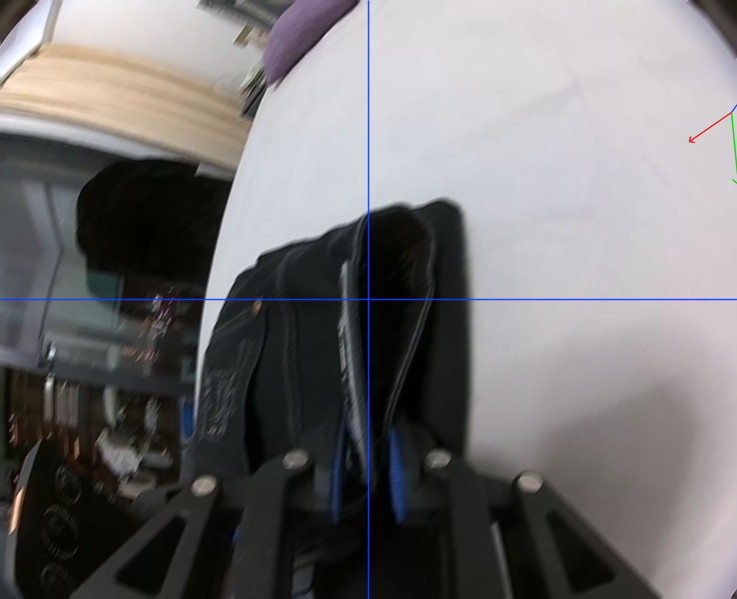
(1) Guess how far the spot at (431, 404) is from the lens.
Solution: about 12.0 cm
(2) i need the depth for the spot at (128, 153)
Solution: about 109.5 cm
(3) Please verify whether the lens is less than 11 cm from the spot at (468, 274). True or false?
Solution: false
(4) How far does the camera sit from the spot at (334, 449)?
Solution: about 8.3 cm
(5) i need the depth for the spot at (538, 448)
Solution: about 9.3 cm
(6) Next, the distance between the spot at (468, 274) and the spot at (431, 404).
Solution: about 6.2 cm
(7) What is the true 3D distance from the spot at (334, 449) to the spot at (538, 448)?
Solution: about 7.6 cm
